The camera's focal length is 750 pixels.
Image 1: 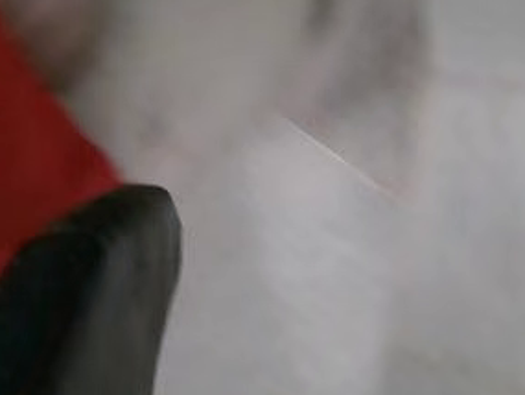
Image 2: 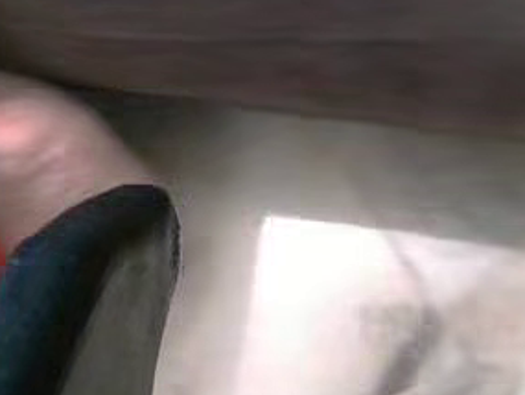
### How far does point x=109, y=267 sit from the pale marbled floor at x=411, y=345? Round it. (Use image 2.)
0.60 m or so.

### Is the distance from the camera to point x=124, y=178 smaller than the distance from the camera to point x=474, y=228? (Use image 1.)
No

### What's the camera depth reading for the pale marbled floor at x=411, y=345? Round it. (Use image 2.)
Around 0.64 m.

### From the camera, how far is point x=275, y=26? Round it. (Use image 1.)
I'd estimate 0.76 m.

